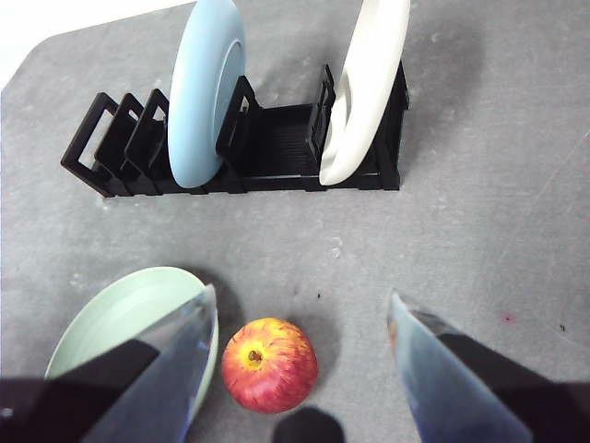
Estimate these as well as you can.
### Compare the cream-white plate @ (370,84) and the green plate @ (116,318): which one is closer to the gripper's fingertips?
[A] the cream-white plate
[B] the green plate
A

### Thinking about the apple, would the rack @ (267,152) need to go farther away from the camera or closer to the camera to end up in the same spot?
[A] closer
[B] farther
A

### From the camera's view, is the apple positioned to the right of the gripper?
[A] Yes
[B] No
B

### In this image, should the gripper shift left or right to widen the gap between itself and the rack @ (267,152)?
[A] right
[B] left
A

### Horizontally speaking, would a leftward step take the gripper away from the light blue plate @ (206,88)?
[A] No
[B] Yes
A

### In the image, is the rack @ (267,152) down or up with respect to the green plate @ (116,318)?
[A] up
[B] down
A

